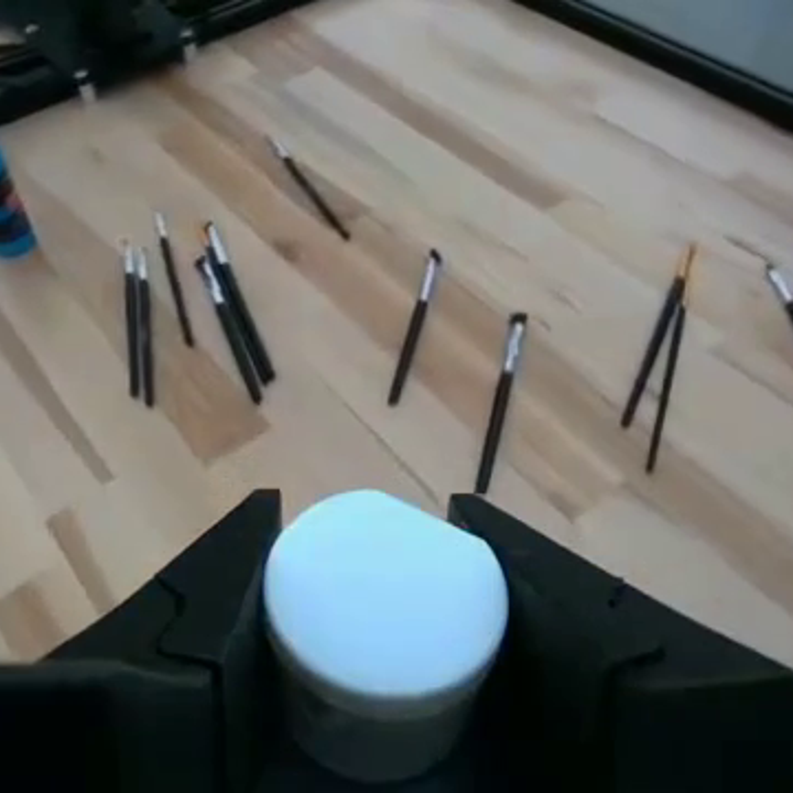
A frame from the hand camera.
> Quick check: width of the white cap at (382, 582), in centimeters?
2.6
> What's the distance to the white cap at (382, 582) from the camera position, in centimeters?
7.8
